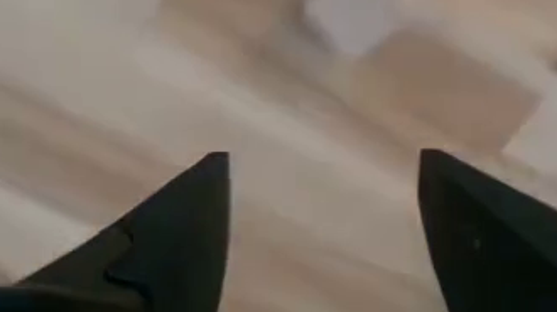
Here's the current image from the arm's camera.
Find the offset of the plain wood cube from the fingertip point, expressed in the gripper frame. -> Right: 0.8 in, up: 0.1 in, forward: 5.2 in.
